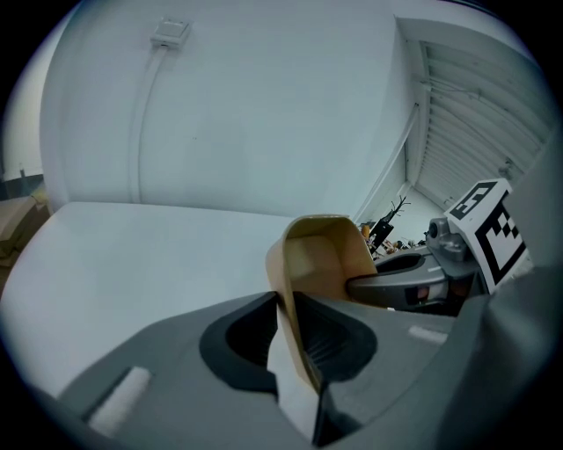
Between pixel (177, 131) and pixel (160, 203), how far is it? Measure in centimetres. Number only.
23.3
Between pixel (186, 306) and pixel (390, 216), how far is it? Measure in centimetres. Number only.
294.6
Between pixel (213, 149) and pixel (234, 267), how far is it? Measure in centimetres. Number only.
36.0
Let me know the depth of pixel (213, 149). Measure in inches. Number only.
14.0
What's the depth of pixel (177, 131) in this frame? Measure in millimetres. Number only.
263
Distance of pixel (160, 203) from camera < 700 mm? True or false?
True
